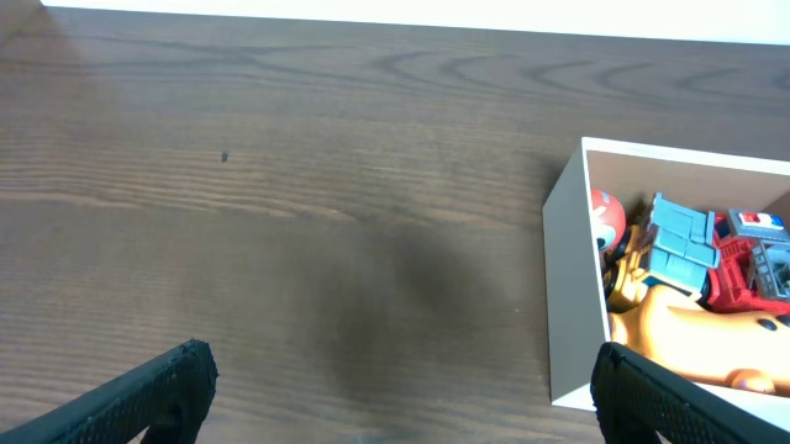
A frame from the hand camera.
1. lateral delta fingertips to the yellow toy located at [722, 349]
7.9 inches to the right
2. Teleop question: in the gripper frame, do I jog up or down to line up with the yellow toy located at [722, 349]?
Down
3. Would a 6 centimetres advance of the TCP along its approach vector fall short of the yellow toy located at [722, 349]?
Yep
